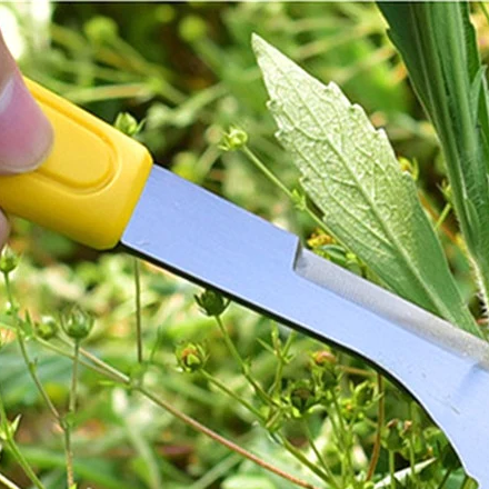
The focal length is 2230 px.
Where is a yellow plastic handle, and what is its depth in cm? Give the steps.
Location: (78, 178)
Edges: (27, 82), (127, 220)
Apparent size = sqrt((127 - 27)**2 + (220 - 82)**2) = 170 px
Physical size ~ 3.9 cm
Depth = focal length * physical size / apparent size = 2230 * 3.9 / 170 = 51.2 cm
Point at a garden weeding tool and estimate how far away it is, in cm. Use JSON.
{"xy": [455, 379], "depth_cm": 49.4}
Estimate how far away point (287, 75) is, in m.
0.508
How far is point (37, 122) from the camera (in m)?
0.509
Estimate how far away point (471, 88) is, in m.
0.475
